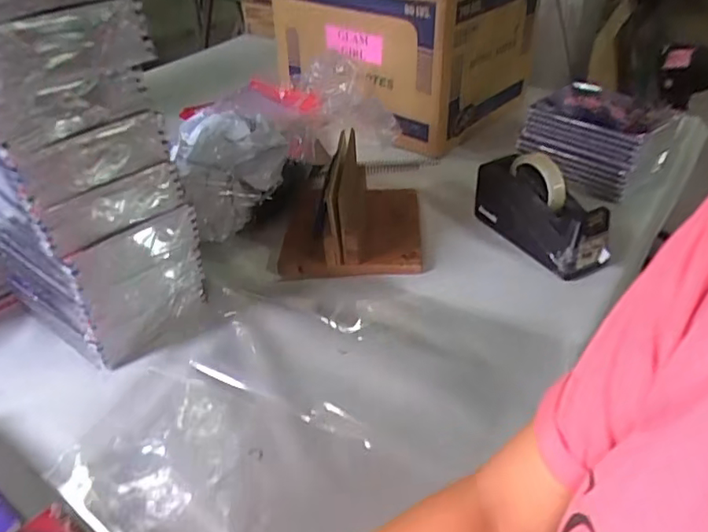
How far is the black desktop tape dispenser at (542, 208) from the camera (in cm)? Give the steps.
Edge pixels: (480, 166), (610, 259)
Physical size: about 22.5 cm
Size in the image = sqrt((610 - 480)^2 + (259 - 166)^2) = 160 px
Focal length: about 590 px
Depth = focal length * physical size / size in the image = 590 * 22.5 / 160 = 83.0 cm
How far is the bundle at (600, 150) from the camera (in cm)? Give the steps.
Edge pixels: (526, 114), (665, 163)
Physical size: about 24.8 cm
Size in the image = sqrt((665 - 526)^2 + (163 - 114)^2) = 147 px
Depth = focal length * physical size / size in the image = 590 * 24.8 / 147 = 99.5 cm
